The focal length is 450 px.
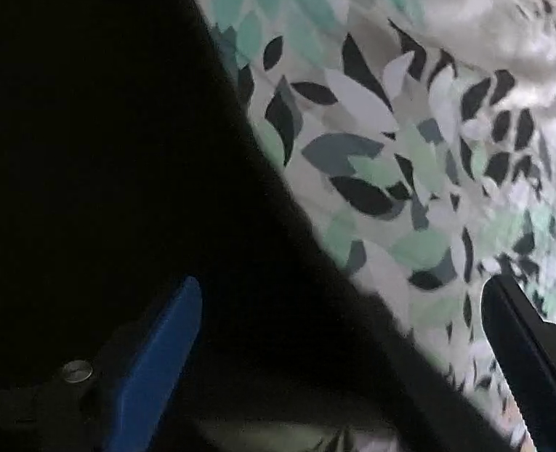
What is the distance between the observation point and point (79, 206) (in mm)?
165

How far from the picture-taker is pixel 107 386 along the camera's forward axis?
0.074 metres

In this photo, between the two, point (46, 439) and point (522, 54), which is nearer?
point (46, 439)

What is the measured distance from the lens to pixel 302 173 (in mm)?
232

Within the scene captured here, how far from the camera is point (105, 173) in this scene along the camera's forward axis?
0.171 meters

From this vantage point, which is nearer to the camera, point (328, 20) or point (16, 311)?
point (16, 311)

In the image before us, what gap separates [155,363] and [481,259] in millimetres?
278

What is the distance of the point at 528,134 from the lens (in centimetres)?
36.3

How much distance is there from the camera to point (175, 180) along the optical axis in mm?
188

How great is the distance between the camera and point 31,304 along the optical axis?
0.149 meters

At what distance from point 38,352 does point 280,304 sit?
10.9 cm

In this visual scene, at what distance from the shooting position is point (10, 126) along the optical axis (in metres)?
0.149

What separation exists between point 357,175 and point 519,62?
0.260m

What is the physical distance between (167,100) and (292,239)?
87 mm

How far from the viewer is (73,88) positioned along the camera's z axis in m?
0.165

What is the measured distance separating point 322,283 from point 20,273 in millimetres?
136

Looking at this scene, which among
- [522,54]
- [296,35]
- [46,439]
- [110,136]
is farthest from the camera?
[522,54]

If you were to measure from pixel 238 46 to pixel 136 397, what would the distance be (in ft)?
0.617

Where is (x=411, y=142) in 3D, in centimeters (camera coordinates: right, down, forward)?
(8.8, -5.4, 28.2)

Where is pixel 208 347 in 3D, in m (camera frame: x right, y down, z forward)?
(-0.030, 0.052, 0.186)

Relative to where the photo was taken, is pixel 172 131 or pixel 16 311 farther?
pixel 172 131

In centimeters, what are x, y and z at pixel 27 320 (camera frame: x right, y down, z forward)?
(-9.4, 3.8, 14.7)

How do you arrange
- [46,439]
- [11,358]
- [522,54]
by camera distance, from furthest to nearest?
[522,54] > [11,358] > [46,439]
